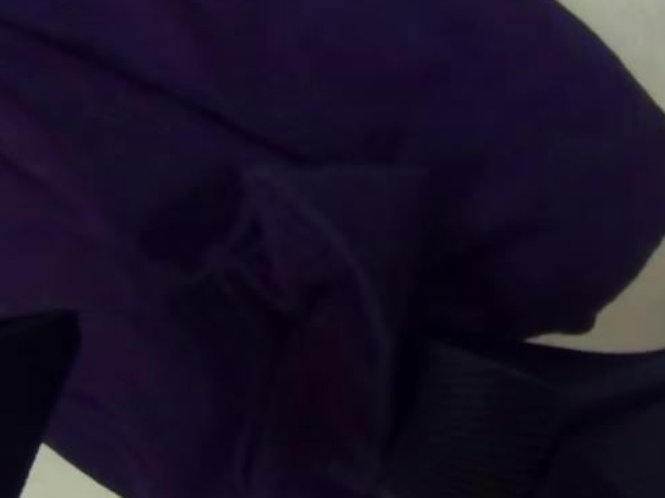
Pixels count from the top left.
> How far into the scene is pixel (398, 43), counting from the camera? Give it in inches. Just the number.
4.4
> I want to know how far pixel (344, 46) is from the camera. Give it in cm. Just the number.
11.3
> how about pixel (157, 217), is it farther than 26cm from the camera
nope
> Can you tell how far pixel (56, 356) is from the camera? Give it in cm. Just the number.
8.2
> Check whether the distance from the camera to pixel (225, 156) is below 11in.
yep
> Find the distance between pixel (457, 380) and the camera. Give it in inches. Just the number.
3.0
